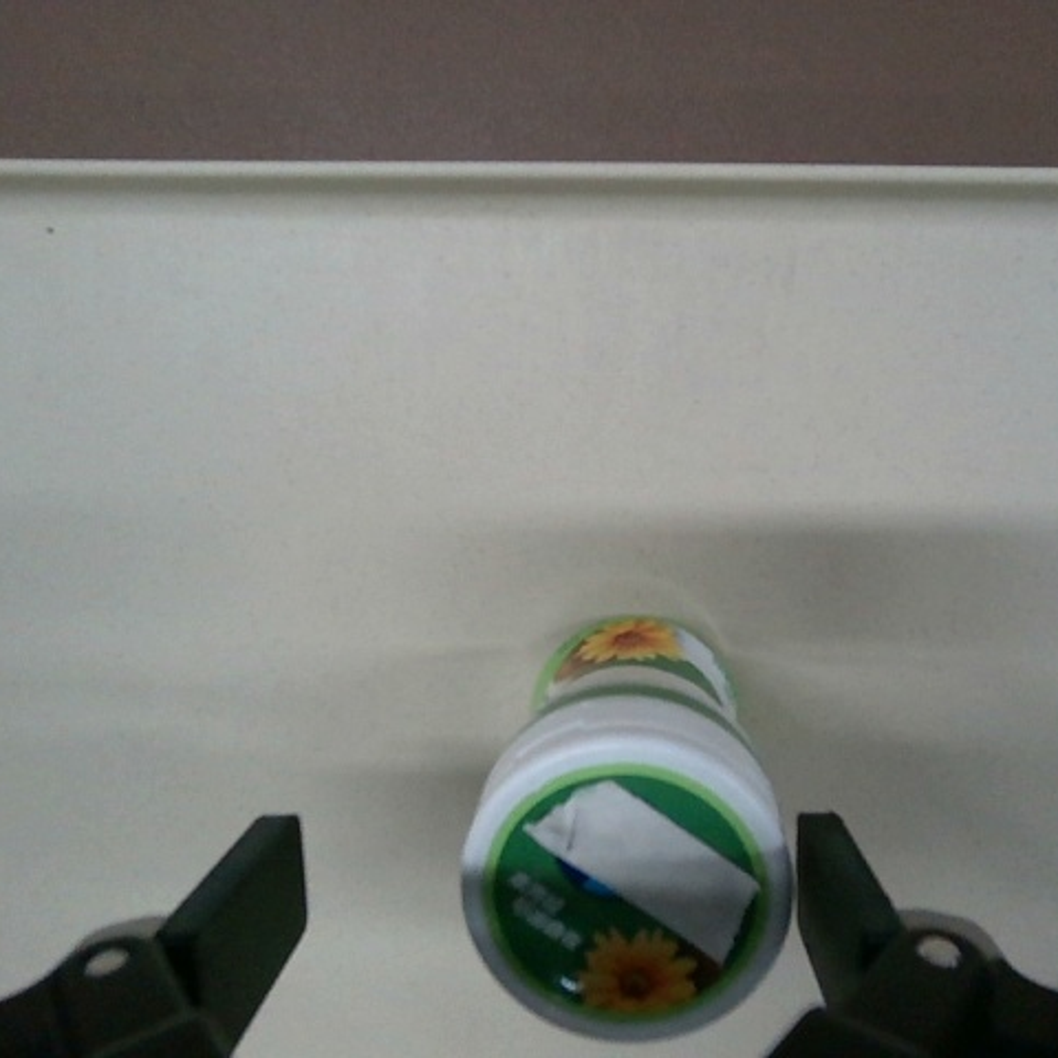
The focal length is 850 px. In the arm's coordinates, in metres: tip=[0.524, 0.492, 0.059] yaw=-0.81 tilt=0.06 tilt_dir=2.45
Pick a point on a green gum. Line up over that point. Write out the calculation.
Green gum: at (631, 884)
Going straight down, the gripper lands at: (554, 822)
Offset right in the image: about 0.014 m
Offset up in the image: about -0.002 m
Image right, in the arm's axes = (cos(yaw), sin(yaw)) = (cos(-0.81), sin(-0.81)) = (0.689, -0.724)
Image up, in the arm's axes = (-sin(yaw), cos(yaw)) = (0.724, 0.689)
Move = offset right * image right + offset up * image up = 0.014 * (0.689, -0.724) + (-0.002) * (0.724, 0.689) = (0.008, -0.012) m
Target = tip + move = (0.524, 0.492) + (0.008, -0.012) = (0.532, 0.480) m
Length of the move = sqrt(0.008^2 + (-0.012)^2) = 0.014 m
Lined up before moving (within 0.02 m)? 0.014 < 0.02, so yes
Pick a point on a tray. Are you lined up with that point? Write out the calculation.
Tray: at (157, 439)
Going straight down, the gripper lands at: (554, 822)
Offset right in the image: about -0.107 m
Offset up in the image: about 0.070 m
Image right, in the arm's axes = (cos(yaw), sin(yaw)) = (cos(-0.81), sin(-0.81)) = (0.689, -0.724)
Image up, in the arm's axes = (-sin(yaw), cos(yaw)) = (0.724, 0.689)
Move = offset right * image right + offset up * image up = -0.107 * (0.689, -0.724) + 0.070 * (0.724, 0.689) = (-0.023, 0.126) m
Target = tip + move = (0.524, 0.492) + (-0.023, 0.126) = (0.501, 0.618) m
Length of the move = sqrt((-0.023)^2 + 0.126^2) = 0.128 m
Lined up (within 0.02 m)? 0.128 >= 0.02, so no
